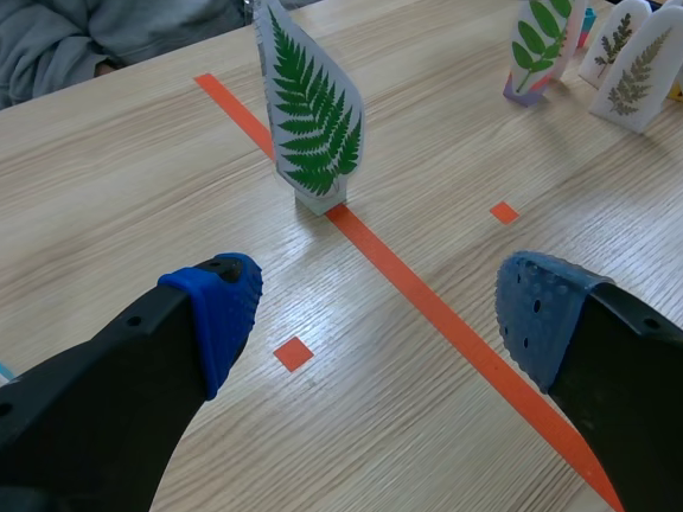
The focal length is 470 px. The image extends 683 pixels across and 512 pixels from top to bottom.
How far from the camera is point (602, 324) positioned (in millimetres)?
91

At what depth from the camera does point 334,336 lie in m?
0.329

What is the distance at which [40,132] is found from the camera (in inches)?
17.53

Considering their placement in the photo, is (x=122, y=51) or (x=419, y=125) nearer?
(x=419, y=125)

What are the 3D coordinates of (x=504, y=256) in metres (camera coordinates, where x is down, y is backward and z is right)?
(0.001, -0.376, 0.132)

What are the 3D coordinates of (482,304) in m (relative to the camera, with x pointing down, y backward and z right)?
(0.036, -0.349, 0.105)

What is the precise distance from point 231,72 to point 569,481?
1.600 ft

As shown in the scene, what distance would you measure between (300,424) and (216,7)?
64.5cm

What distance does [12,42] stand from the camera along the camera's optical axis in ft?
2.094

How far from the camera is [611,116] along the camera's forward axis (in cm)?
48.0

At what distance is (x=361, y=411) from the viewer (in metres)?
0.299

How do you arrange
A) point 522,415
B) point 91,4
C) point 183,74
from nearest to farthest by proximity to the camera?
1. point 522,415
2. point 183,74
3. point 91,4

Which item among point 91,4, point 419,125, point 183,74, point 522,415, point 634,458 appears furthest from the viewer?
point 91,4

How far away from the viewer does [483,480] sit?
276 millimetres

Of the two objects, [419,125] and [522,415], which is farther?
[419,125]

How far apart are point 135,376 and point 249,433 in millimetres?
225

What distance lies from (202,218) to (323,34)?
1.024ft

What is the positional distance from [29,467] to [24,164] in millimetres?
449

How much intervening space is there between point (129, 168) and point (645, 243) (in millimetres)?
455

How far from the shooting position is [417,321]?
1.111 ft

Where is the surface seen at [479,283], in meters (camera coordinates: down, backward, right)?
(0.022, -0.360, 0.107)

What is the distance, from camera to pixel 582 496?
27.3 centimetres

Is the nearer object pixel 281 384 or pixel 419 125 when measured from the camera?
pixel 281 384
